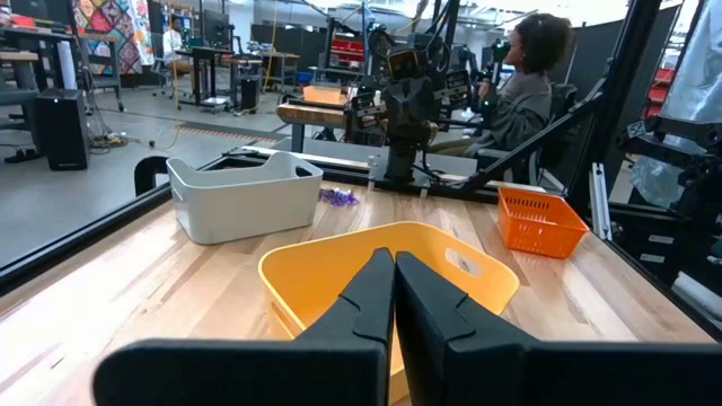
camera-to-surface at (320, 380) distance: 3.5 cm
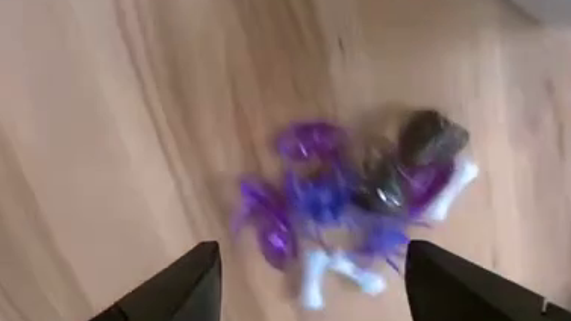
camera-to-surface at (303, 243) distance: 18.5 cm
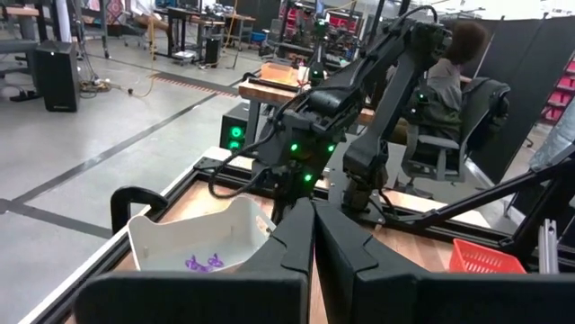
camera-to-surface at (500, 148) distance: 318.7 cm
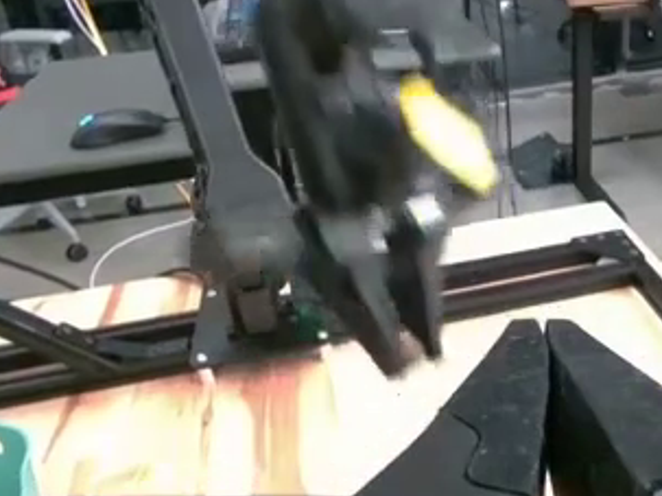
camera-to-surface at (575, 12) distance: 222.0 cm
